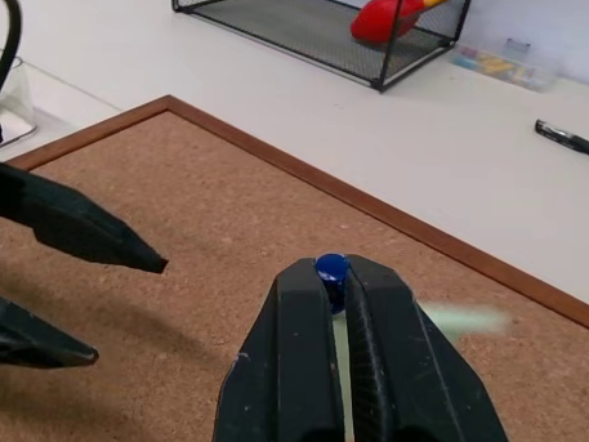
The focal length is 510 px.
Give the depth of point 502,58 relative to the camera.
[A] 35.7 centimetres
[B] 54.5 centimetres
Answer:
B
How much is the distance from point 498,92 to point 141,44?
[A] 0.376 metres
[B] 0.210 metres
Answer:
A
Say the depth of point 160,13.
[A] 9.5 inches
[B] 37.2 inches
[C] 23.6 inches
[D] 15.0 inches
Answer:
C
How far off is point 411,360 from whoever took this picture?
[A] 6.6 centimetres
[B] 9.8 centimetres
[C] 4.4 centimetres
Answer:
A
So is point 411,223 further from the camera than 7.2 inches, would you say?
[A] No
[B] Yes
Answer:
B
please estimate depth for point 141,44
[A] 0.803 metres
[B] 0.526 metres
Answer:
B
